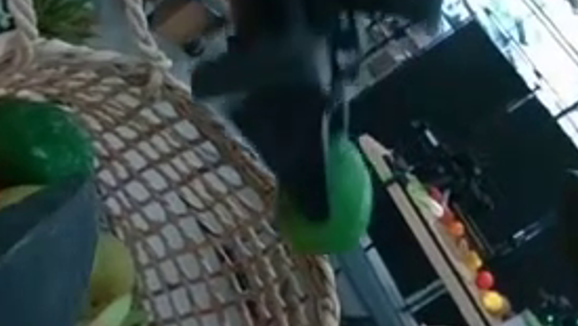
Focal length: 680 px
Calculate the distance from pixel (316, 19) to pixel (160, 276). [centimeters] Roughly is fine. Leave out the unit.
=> 31
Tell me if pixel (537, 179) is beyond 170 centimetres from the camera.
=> yes
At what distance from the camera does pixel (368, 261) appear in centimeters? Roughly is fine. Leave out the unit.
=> 280
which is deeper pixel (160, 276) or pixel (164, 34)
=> pixel (164, 34)
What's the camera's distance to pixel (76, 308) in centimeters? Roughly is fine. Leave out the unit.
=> 10
